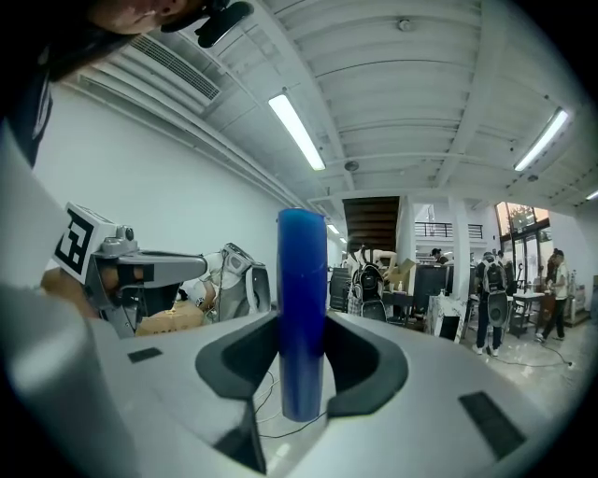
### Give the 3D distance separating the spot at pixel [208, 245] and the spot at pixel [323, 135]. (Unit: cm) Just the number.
241.3

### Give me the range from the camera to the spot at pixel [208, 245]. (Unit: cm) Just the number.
204.8

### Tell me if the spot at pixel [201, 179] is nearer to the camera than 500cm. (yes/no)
yes

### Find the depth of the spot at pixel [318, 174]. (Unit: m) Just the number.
2.628

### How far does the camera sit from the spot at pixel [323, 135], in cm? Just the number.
171.2

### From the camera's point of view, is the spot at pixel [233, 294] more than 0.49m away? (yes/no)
yes

